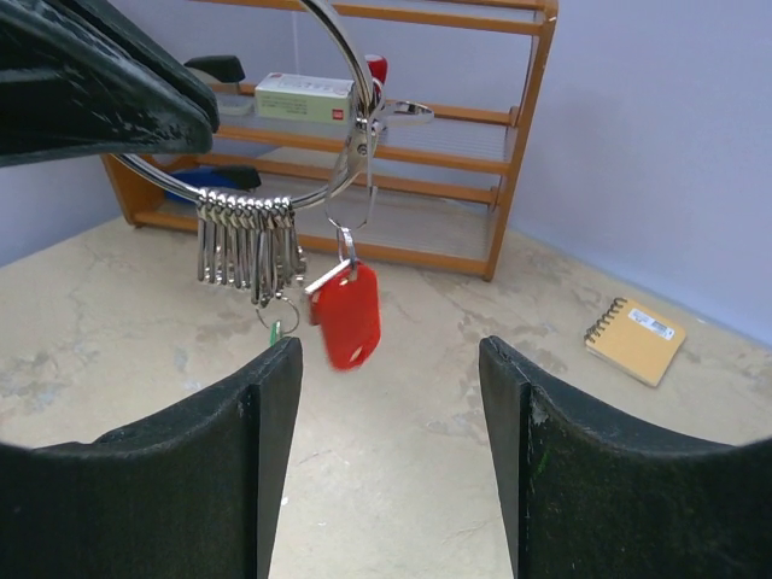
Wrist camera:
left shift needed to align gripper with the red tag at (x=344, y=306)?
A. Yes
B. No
A
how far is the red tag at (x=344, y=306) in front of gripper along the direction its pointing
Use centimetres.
0.7 centimetres
